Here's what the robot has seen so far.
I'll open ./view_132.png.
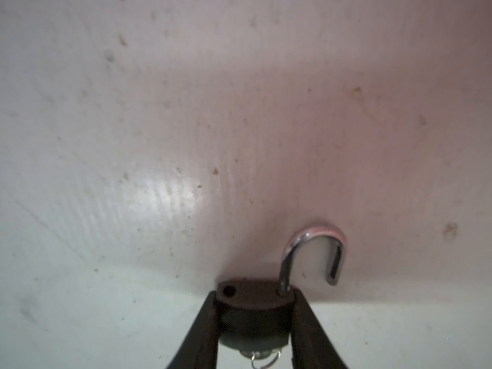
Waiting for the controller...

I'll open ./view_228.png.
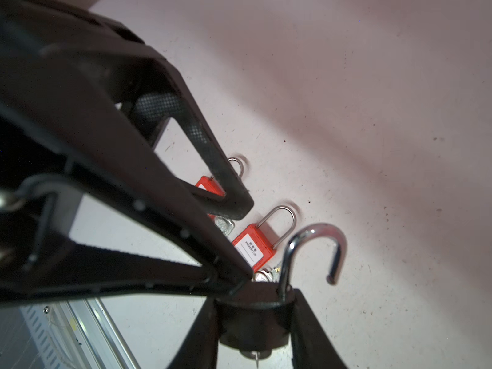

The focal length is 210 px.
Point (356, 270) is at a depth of 0.200 m.
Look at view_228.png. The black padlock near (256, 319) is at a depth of 0.080 m.
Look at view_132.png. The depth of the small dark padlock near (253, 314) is 0.080 m.
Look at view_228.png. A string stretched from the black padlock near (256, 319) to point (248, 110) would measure 0.223 m.
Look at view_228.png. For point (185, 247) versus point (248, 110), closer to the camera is point (185, 247).
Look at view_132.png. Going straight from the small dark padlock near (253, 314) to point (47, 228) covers 0.093 m.
